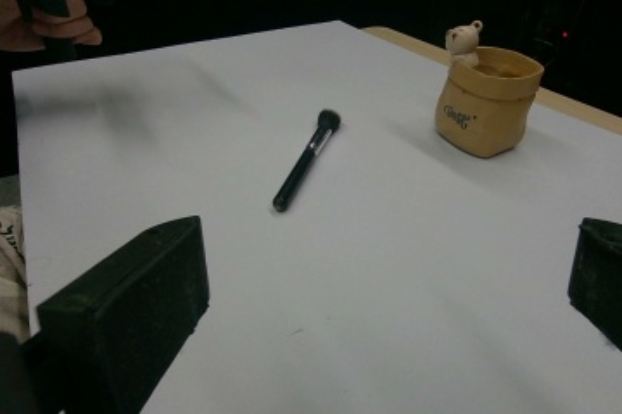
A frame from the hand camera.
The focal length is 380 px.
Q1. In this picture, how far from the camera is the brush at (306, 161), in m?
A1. 0.320 m

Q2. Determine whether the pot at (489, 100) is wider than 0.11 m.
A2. no

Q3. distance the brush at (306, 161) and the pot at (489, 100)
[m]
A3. 0.160 m

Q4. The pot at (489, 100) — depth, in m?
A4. 0.309 m

